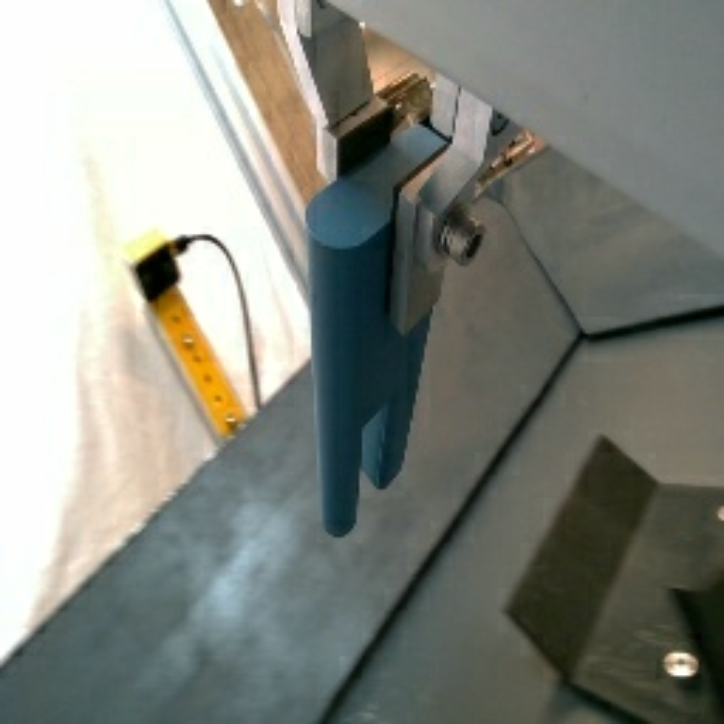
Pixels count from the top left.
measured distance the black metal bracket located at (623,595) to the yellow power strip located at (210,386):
0.402 m
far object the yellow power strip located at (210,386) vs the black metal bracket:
the yellow power strip
